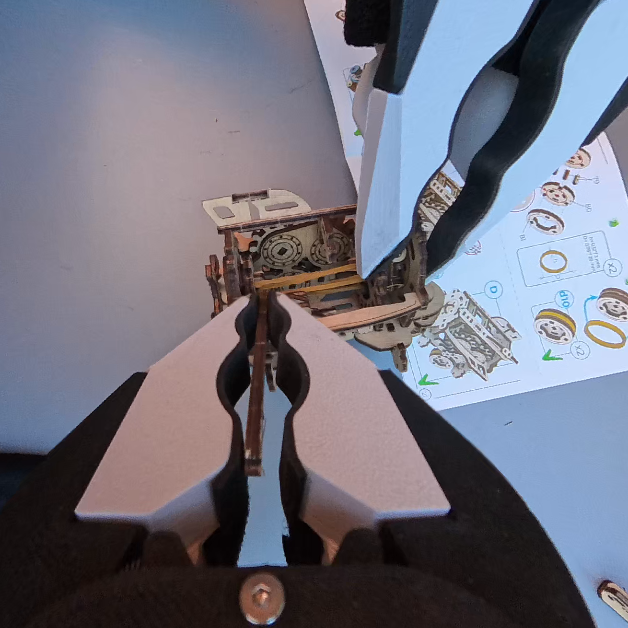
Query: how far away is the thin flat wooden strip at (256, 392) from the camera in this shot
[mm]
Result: 115
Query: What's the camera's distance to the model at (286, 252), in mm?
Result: 168
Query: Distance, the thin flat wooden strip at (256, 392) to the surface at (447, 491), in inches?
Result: 2.4
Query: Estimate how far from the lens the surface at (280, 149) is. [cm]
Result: 23.6
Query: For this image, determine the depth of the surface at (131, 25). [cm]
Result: 24.4
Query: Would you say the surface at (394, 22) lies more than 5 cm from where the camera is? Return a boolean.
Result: true
